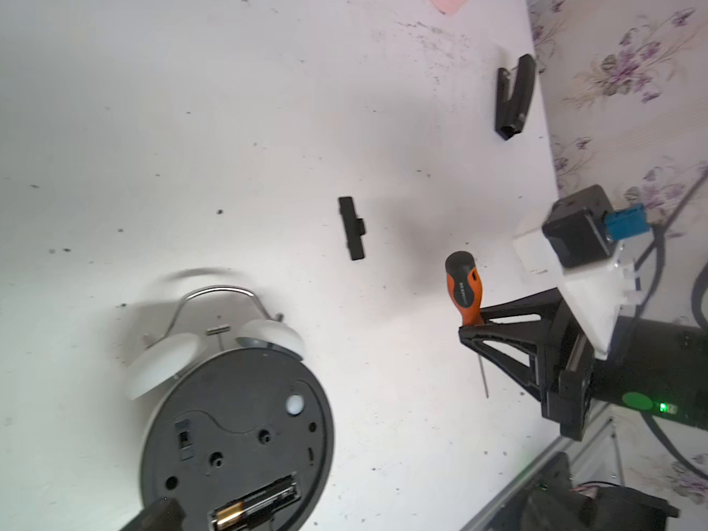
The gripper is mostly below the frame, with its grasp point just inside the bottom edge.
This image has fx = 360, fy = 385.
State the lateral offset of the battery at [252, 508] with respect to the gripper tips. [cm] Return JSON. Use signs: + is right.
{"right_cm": -6.0}
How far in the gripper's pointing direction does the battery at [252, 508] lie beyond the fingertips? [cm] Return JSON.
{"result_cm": 7.8}
